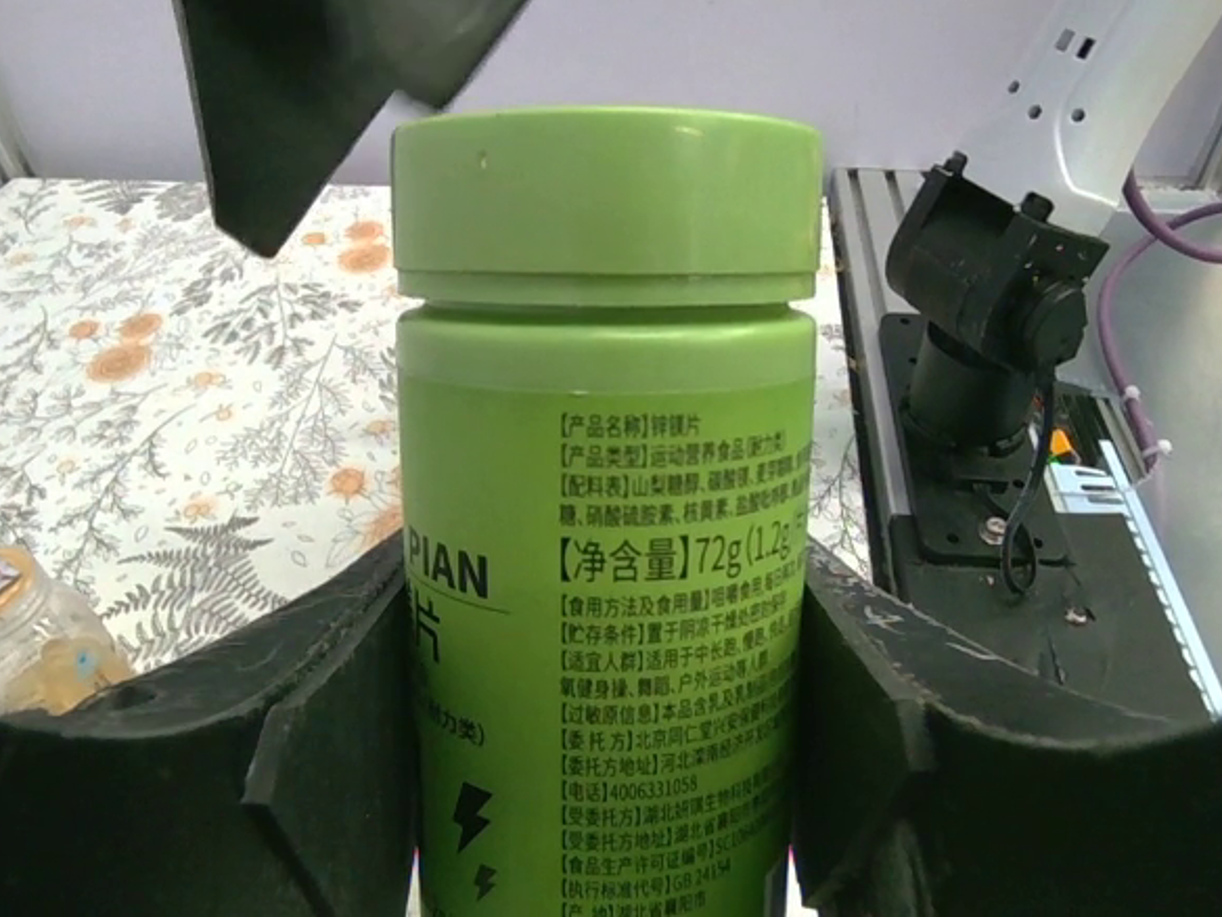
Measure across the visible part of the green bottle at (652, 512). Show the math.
Actual size ≈ 4.5 cm
Endpoints: (404, 512), (806, 512)
Apparent size = 806 - 404 = 402 px
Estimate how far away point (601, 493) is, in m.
0.09
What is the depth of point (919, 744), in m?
0.07
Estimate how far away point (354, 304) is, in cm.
62.6
